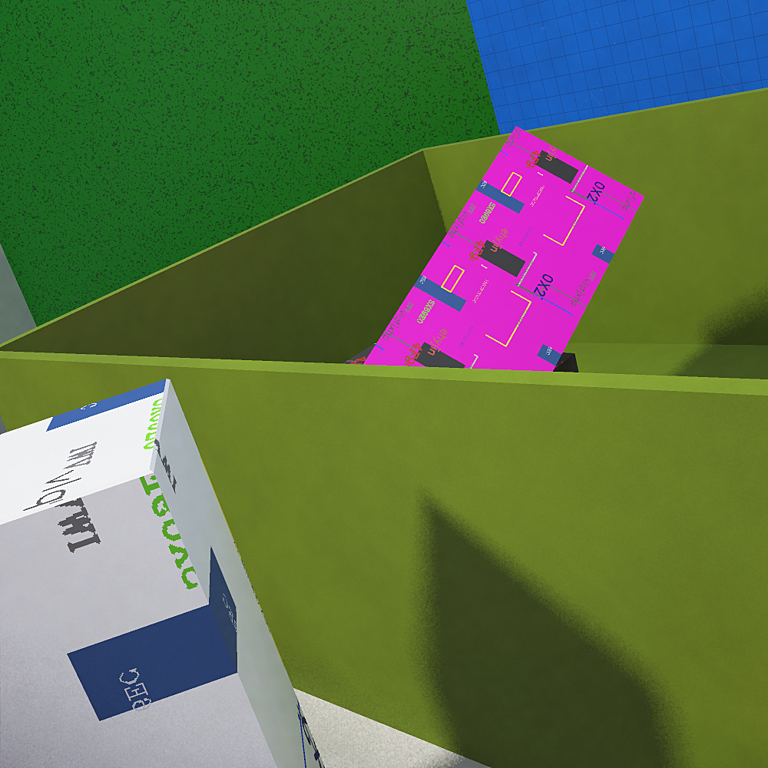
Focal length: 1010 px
Q1. I want to know how far the surface at (683, 372) is from the surface at (246, 155). Give it in centimetres. A rough figure will do.
A1. 343 cm

Q2. I want to know how far the surface at (20, 413) is from the surface at (136, 670). Give it in centimetres. A rough figure will do.
A2. 35 cm

Q3. I want to know how far the surface at (188, 224) is from the surface at (525, 678). Give it in centimetres. A rough figure will do.
A3. 390 cm

Q4. Tell me the distance from the viewpoint to the surface at (20, 413). Give it in centimetres. A rough figure will do.
A4. 56 cm

